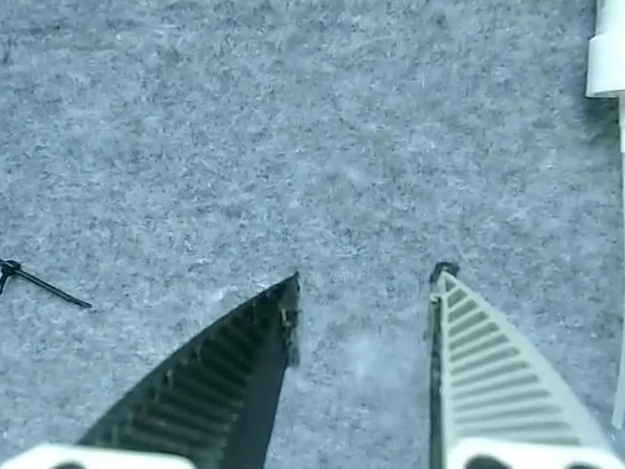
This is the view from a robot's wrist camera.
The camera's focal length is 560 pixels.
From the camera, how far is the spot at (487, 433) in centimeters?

8 centimeters

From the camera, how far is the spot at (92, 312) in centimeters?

21 centimeters

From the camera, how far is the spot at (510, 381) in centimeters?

10 centimeters

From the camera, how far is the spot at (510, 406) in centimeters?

9 centimeters

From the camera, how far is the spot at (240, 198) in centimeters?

20 centimeters

